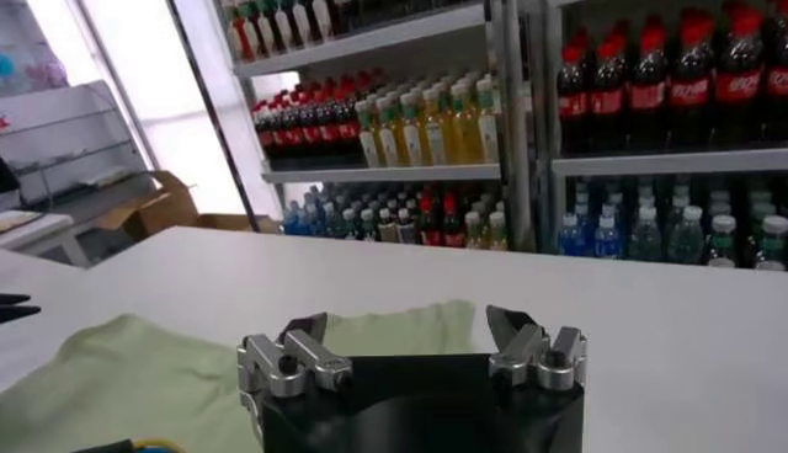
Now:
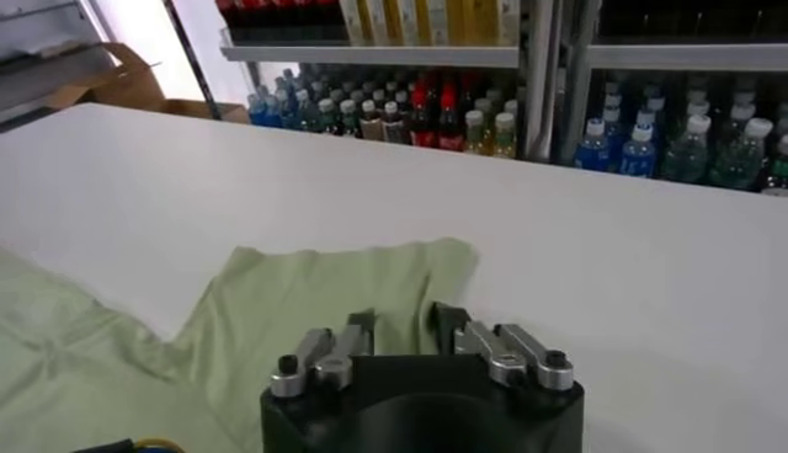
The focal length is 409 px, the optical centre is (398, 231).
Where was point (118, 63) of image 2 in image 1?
[159, 186]
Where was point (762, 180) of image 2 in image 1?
[707, 253]
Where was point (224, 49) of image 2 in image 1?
[264, 175]
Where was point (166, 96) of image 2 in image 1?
[200, 211]
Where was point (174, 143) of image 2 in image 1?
[255, 253]
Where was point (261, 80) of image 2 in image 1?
[286, 196]
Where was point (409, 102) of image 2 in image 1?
[418, 208]
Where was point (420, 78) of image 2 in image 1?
[425, 189]
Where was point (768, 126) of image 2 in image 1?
[699, 211]
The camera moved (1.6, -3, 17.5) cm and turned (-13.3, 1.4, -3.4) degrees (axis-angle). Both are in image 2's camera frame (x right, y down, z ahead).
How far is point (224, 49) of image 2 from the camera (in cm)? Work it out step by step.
Same point in image 1: (264, 175)
Lens distortion: small
Without the rotation = (264, 175) rotated by (13.3, -1.4, 3.4) degrees = (251, 63)
Shift in x = 251 - 224 = 27 px
Pixels from centre = 251 - 398 = -147 px
Depth = (focal length * move right - pixels from centre * move ahead) / shift = (409 * 1.6 - (-147) * 17.5) / 27 = (654.4 - (-2572.5)) / 27 = 3226.9 / 27 = 119.5 cm
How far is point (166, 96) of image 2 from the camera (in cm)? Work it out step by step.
Same point in image 1: (200, 211)
Lens distortion: small
Without the rotation = (200, 211) rotated by (13.3, -1.4, 3.4) degrees = (183, 99)
Shift in x = 183 - 166 = 17 px
Pixels from centre = 183 - 398 = -215 px
Depth = (focal length * move right - pixels from centre * move ahead) / shift = (409 * 1.6 - (-215) * 17.5) / 17 = (654.4 - (-3762.5)) / 17 = 4416.9 / 17 = 259.8 cm
